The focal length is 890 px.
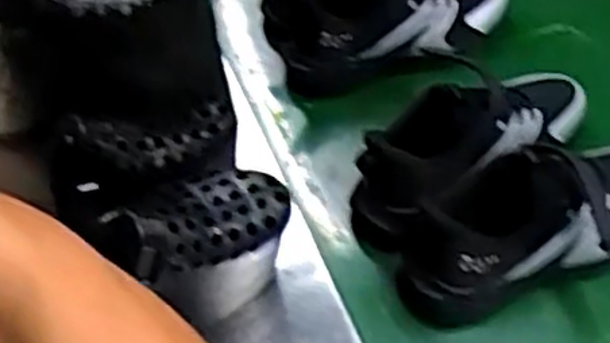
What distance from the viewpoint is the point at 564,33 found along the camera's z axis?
92.1 cm

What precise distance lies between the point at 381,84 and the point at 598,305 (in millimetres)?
310

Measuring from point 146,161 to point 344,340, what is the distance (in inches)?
7.80

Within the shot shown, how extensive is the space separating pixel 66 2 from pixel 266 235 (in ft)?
0.72

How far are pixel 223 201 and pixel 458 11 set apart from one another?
373 millimetres

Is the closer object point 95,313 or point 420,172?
point 95,313

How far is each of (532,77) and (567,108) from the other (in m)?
0.05

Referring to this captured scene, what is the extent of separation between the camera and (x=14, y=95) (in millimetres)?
767

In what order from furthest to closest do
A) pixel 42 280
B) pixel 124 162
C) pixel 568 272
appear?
pixel 568 272 > pixel 124 162 > pixel 42 280

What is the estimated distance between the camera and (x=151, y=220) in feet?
1.90

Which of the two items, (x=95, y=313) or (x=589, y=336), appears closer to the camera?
(x=95, y=313)

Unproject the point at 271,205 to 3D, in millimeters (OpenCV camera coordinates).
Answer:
(-22, 24, 634)

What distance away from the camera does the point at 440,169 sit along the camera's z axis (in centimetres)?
71.0

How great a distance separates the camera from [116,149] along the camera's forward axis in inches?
25.78

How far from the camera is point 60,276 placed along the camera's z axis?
14.29 inches

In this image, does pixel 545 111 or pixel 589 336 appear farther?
pixel 545 111

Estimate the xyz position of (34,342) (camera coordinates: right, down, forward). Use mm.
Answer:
(-102, 64, 357)

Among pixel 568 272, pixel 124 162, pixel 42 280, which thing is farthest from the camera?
pixel 568 272

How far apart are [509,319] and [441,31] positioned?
0.31 metres

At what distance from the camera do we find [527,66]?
878 mm

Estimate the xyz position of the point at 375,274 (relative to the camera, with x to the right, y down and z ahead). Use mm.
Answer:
(61, 87, 761)

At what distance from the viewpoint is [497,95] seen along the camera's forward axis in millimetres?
782

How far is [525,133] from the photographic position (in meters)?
0.77
